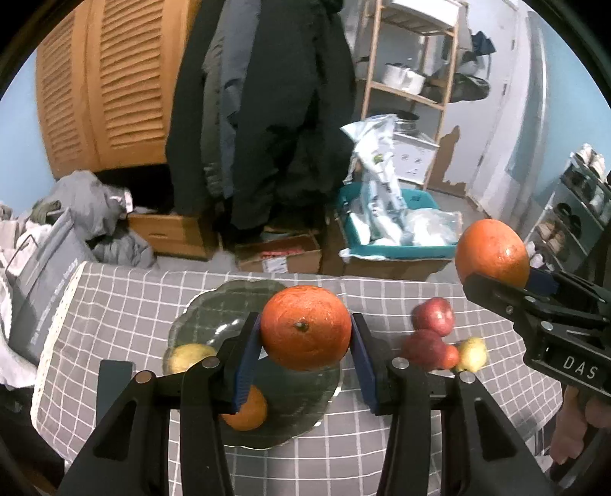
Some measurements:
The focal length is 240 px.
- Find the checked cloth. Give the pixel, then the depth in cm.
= (115, 305), 32.5cm
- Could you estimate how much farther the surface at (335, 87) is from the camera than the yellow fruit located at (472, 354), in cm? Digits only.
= 15.0
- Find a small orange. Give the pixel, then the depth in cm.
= (246, 414), 21.9cm
